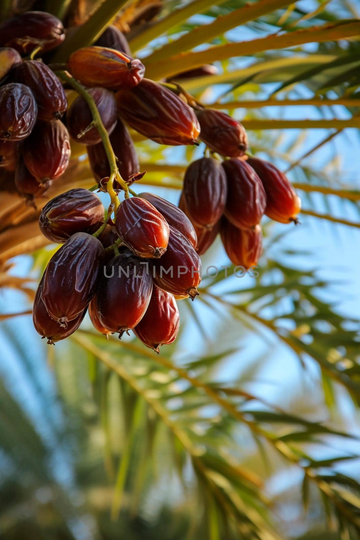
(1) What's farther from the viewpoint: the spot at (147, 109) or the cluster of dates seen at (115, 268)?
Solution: The spot at (147, 109)
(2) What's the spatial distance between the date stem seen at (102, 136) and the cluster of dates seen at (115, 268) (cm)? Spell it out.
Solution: Seven centimetres
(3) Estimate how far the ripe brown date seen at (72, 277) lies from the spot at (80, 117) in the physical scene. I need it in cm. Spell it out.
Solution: Ten centimetres
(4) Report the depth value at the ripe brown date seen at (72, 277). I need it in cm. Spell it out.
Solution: Thirty-five centimetres
